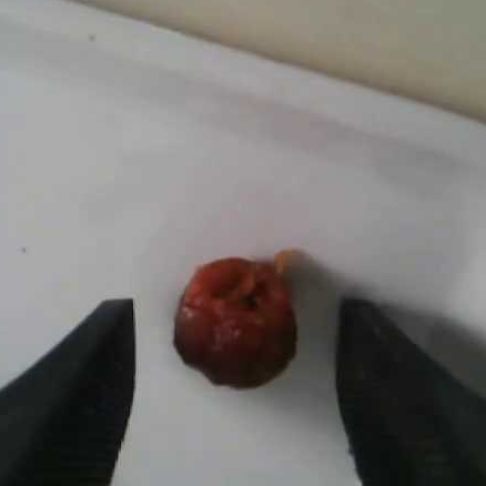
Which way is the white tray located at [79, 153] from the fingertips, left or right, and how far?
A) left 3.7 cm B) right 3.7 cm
A
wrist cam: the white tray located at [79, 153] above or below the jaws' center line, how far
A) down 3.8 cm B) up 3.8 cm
B
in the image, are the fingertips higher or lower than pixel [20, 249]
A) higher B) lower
B
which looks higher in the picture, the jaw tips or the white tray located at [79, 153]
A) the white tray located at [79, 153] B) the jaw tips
A
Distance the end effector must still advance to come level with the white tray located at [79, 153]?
1.7 cm
